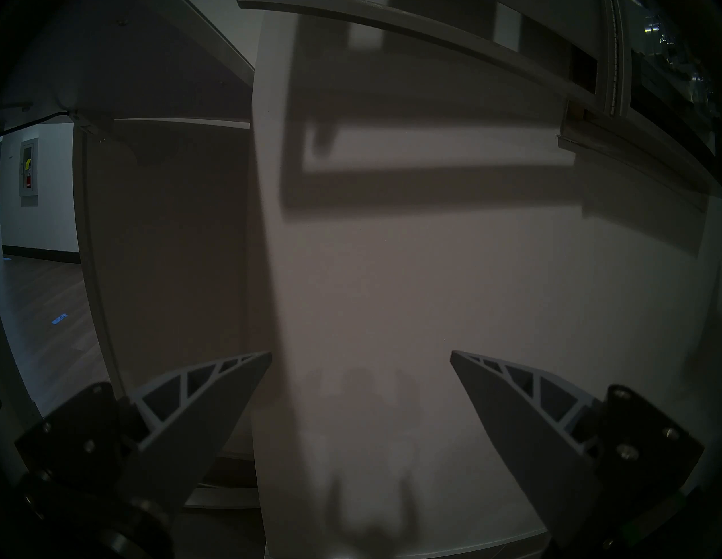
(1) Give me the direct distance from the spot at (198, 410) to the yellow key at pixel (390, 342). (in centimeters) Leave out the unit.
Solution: No yellow key in view.
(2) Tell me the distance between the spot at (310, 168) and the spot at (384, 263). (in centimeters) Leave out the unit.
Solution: 10.5
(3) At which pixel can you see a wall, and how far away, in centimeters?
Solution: (359, 353), 27.0 centimetres
